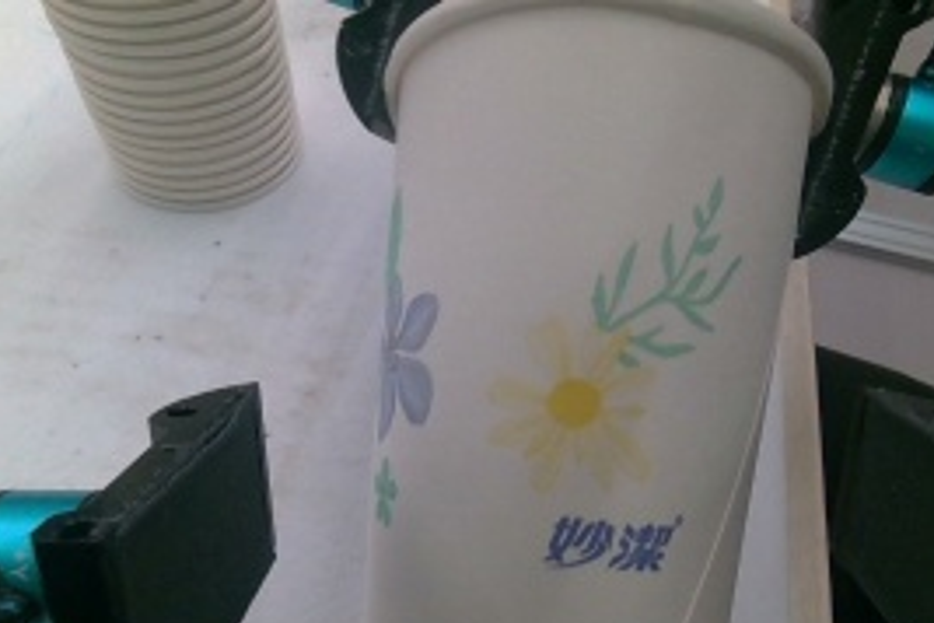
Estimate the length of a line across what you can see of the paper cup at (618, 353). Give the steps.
Actual size ≈ 5.0 cm
Edge pixels: (381, 343), (769, 360)
Apparent size = √((769 - 381)² + (360 - 343)²) = 388 px
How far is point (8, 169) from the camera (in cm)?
29.0
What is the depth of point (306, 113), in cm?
31.7
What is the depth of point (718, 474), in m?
0.095
